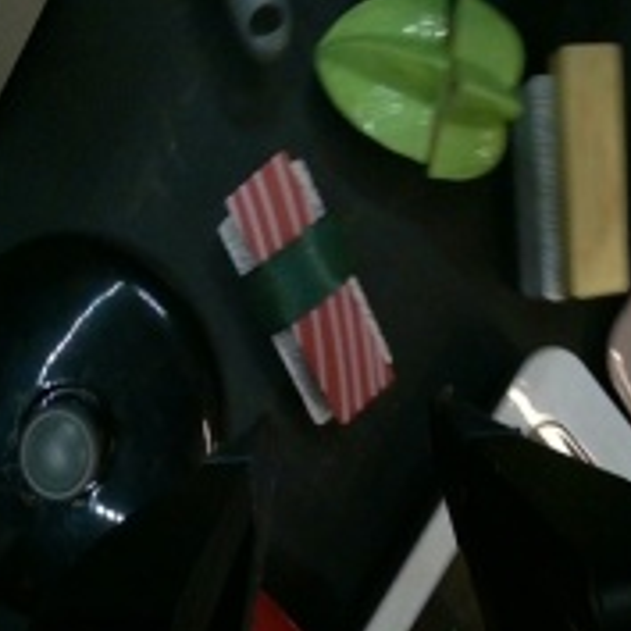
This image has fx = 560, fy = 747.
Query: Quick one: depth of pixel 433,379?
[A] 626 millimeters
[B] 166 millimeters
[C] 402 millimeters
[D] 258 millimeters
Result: D
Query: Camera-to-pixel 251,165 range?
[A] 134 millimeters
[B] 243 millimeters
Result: B
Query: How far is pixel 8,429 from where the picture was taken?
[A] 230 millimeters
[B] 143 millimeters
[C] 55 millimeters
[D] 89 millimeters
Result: A
